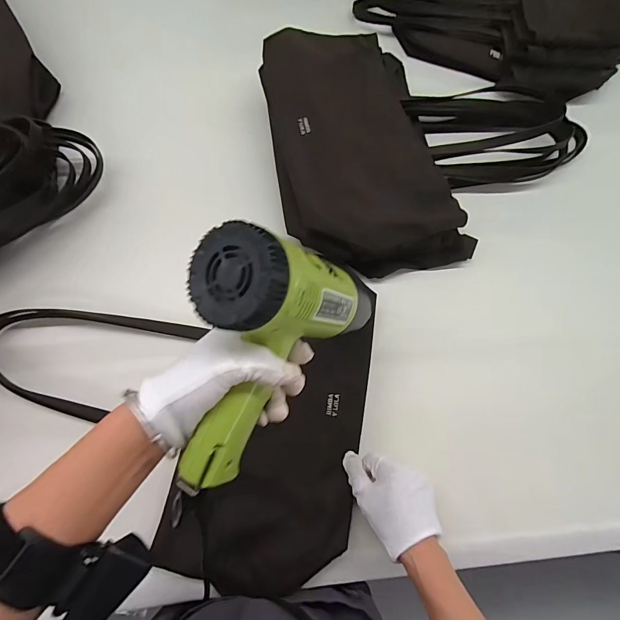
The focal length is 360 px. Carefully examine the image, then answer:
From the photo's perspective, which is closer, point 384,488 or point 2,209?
point 384,488

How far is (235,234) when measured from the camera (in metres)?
0.227

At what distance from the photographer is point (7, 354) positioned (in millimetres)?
492

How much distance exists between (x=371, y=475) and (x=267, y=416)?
19.9 centimetres

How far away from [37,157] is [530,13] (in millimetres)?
893

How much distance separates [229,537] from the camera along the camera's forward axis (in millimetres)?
409

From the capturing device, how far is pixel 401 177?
52.0cm

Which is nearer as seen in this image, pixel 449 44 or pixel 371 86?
pixel 371 86

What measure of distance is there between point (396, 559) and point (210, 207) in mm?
645

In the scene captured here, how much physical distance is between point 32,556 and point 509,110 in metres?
0.810

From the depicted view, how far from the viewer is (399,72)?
2.174ft

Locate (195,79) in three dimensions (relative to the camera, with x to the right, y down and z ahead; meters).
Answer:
(-0.214, -0.428, 0.672)

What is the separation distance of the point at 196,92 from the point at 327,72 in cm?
26.2

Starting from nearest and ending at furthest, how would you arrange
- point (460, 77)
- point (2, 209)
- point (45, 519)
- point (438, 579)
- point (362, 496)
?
1. point (45, 519)
2. point (438, 579)
3. point (362, 496)
4. point (2, 209)
5. point (460, 77)

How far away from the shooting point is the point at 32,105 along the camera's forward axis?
584 mm

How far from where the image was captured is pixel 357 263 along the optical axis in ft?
1.686

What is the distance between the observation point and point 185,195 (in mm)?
697

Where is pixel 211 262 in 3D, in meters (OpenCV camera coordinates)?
(-0.063, -0.031, 0.233)

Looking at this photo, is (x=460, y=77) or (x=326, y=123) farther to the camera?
(x=460, y=77)

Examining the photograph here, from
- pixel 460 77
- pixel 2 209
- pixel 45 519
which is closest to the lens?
pixel 45 519

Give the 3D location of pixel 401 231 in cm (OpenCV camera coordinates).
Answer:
(12.8, -11.1, 50.6)

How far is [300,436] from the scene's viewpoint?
44.3cm

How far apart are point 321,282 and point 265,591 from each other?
367mm
